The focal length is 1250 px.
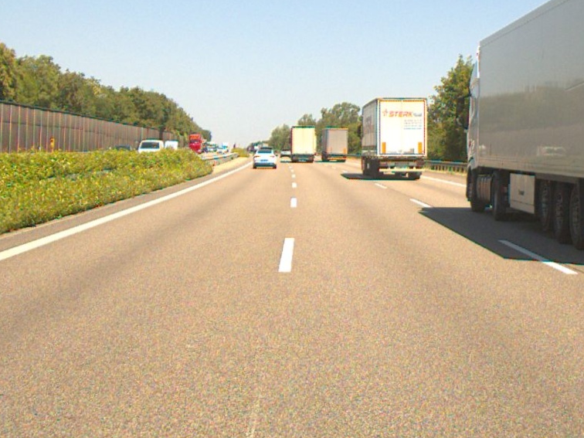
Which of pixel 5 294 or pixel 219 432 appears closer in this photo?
pixel 219 432

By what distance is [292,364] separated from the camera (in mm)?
9097

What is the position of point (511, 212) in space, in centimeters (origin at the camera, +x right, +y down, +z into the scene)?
(464, -12, 2614)

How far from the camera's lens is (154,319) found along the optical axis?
456 inches

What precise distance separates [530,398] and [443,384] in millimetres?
730

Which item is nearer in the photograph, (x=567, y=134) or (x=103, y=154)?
(x=567, y=134)

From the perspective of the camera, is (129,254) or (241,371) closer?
(241,371)

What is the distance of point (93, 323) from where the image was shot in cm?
1127

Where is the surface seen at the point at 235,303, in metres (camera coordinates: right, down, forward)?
(-0.56, 0.81, 12.76)

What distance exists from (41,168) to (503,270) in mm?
17214

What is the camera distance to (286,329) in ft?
35.7

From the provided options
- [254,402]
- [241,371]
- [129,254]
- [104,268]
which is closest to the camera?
[254,402]

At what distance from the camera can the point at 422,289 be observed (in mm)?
14140

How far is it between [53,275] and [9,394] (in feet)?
24.7

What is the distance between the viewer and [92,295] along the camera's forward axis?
13.4 metres

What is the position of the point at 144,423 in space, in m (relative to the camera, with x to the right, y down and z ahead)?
(-0.84, 1.11, 7.25)

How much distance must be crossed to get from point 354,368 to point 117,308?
13.6 feet

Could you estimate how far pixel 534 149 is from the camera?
75.1 ft

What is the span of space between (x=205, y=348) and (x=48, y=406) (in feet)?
8.07

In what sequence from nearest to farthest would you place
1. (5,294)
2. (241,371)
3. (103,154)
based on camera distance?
(241,371) < (5,294) < (103,154)

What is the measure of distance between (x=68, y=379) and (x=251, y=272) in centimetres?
760

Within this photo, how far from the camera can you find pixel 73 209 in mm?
29096

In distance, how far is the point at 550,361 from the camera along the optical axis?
9.26 meters
